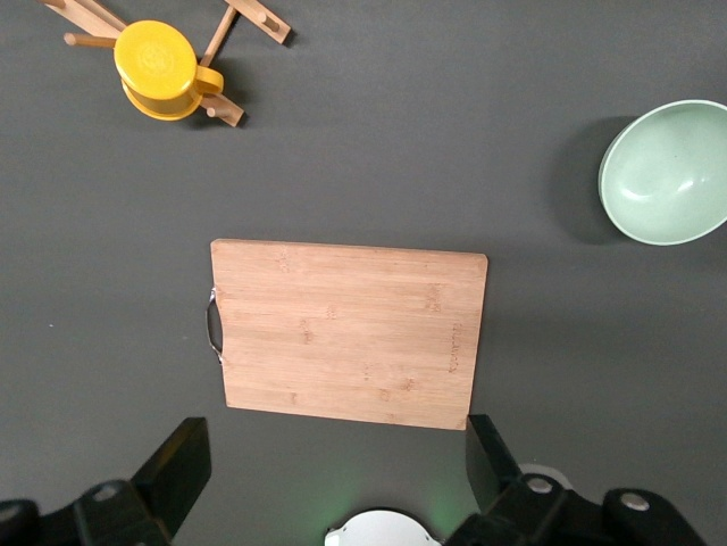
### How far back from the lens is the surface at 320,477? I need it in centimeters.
64.0cm or so.

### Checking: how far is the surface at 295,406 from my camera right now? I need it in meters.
0.596m or so.

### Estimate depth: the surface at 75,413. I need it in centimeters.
65.7cm.

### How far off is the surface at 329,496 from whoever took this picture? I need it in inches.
25.6in.

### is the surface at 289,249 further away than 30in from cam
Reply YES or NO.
NO

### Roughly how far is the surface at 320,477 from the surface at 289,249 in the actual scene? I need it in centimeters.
About 34.5cm apart.

